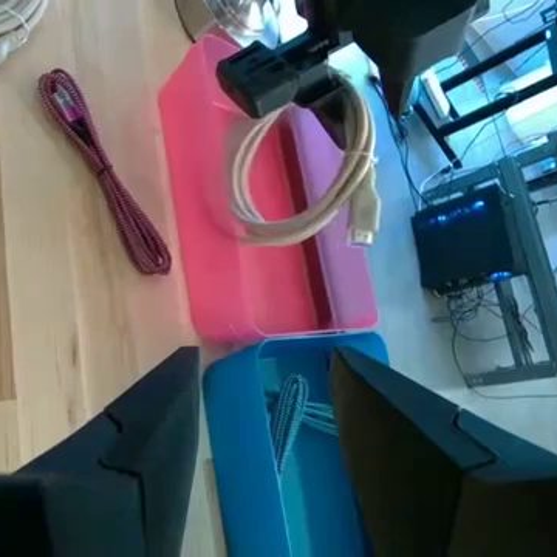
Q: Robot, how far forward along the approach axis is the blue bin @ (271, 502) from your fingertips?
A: 6.5 inches or so.
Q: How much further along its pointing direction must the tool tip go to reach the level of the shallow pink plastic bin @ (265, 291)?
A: About 13.7 inches, forward only.
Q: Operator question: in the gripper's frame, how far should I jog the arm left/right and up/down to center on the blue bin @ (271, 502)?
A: It's 0.8 inches to the right and 8.0 inches down in the gripper's frame.
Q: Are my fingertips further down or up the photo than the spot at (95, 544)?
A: The fingertips are further up in the photo.
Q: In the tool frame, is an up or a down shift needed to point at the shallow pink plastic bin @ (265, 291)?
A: It's down.
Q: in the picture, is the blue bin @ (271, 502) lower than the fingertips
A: Yes.
